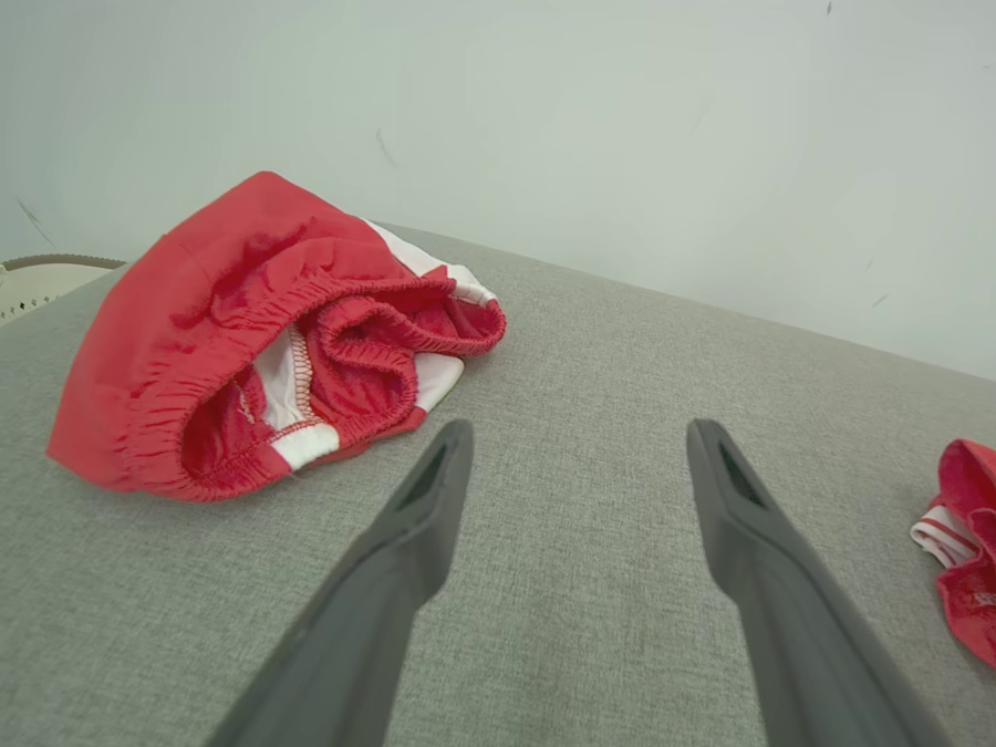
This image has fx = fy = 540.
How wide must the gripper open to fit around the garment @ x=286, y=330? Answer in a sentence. The breadth of the garment @ x=286, y=330 is about 110 mm.
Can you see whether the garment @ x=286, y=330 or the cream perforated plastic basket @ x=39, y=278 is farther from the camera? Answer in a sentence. When the garment @ x=286, y=330 and the cream perforated plastic basket @ x=39, y=278 are compared by camera distance, the farther is the cream perforated plastic basket.
